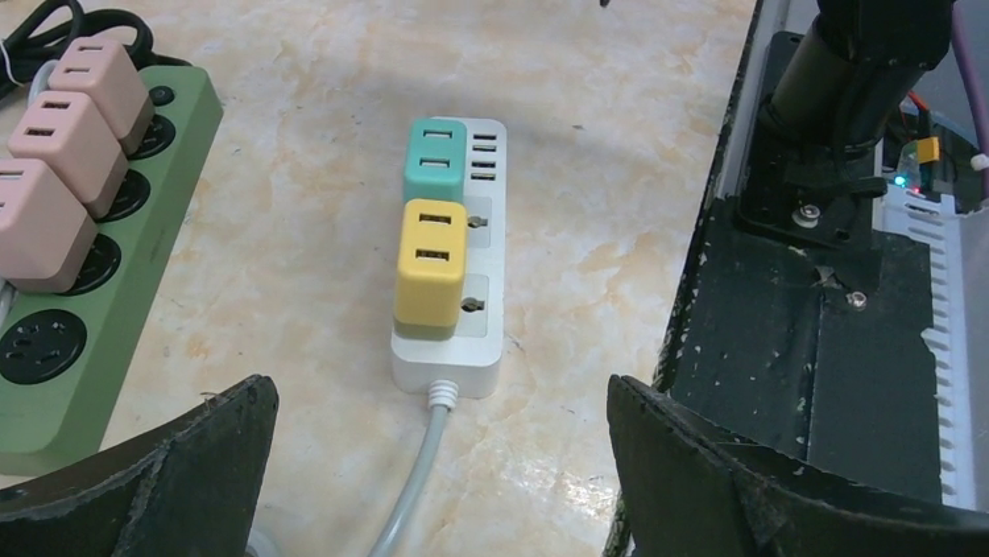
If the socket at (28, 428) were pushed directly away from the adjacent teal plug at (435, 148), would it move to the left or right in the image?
left
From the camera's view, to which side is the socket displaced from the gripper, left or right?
left
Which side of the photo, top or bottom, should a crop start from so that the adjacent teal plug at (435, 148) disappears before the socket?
top
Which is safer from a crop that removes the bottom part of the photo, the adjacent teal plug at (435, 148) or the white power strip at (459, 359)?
the adjacent teal plug
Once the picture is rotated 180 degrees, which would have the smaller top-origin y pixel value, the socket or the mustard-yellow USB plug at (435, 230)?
the socket
